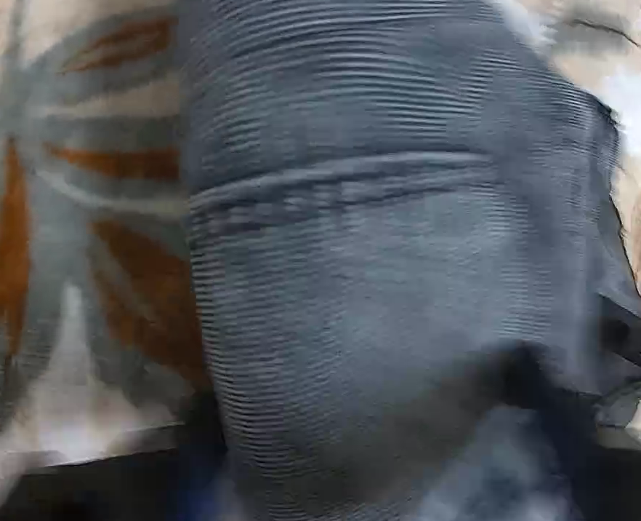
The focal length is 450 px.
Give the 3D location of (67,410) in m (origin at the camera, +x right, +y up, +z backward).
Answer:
(-0.070, -0.041, -0.103)

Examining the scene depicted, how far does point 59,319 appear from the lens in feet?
0.34

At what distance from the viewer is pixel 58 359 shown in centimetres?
10.3

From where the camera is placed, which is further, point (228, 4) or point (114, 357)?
point (114, 357)

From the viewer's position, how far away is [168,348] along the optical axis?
0.393 feet

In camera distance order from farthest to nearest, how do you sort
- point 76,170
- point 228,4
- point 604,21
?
point 604,21, point 76,170, point 228,4

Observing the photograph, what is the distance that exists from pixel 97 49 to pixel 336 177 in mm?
86

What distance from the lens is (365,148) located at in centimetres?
9.1

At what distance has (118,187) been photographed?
115 millimetres

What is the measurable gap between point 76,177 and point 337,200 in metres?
0.07

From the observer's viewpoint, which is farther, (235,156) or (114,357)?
(114,357)

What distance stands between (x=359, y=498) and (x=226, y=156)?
0.08 meters

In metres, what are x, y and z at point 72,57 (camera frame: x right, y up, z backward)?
(-0.075, 0.056, -0.106)

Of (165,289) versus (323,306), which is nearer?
(323,306)

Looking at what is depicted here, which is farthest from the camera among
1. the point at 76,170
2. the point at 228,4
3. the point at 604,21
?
the point at 604,21

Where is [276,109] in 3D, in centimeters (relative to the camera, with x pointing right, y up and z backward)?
(-1.0, 3.0, -8.7)

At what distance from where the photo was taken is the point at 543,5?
0.787 ft

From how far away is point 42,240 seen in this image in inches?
4.05

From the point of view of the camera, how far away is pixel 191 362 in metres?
0.12

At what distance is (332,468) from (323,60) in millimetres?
87

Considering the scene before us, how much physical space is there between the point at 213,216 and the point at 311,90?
3.3 centimetres

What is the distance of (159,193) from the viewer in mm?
121

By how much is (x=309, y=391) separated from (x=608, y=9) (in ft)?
1.42
